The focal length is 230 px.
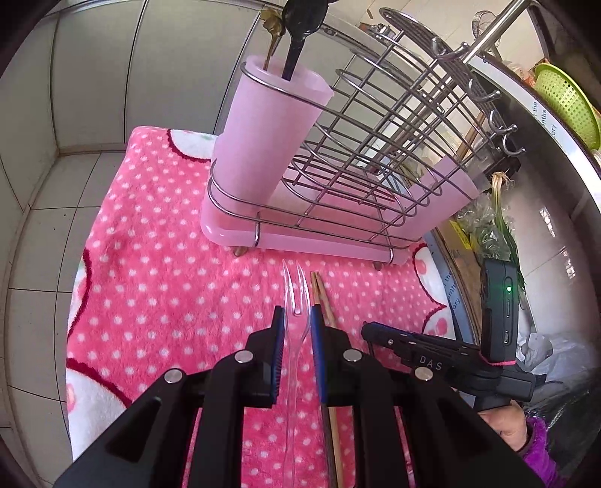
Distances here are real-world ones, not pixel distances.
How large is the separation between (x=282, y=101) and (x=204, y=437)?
0.151 m

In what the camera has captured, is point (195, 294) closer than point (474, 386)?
No

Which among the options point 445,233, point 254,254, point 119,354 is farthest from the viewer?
point 445,233

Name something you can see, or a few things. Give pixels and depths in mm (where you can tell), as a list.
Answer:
- black spoon (298, 26)
- pink dotted towel (157, 293): 167 mm
- clear plastic fork (295, 289)
- green basket (567, 101)
- pink utensil cup (271, 138): 135 mm
- pink drip tray (300, 240): 224 mm

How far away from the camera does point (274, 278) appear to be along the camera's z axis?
231 millimetres

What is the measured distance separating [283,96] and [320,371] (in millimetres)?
135

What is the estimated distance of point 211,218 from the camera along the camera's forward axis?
19.3 cm

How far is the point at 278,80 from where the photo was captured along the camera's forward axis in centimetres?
10.1

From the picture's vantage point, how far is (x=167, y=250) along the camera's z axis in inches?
7.44

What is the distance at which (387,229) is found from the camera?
0.279 m

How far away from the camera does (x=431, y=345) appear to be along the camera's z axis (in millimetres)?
152

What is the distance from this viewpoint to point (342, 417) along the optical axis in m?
0.179

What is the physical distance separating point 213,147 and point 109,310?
0.223m

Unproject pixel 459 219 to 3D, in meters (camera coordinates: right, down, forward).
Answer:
(0.422, -0.093, 0.499)

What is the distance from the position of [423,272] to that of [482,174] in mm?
413

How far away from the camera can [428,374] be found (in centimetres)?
6.5

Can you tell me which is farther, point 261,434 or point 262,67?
point 261,434

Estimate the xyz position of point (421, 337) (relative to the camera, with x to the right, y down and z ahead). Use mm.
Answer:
(130, 88, 210)
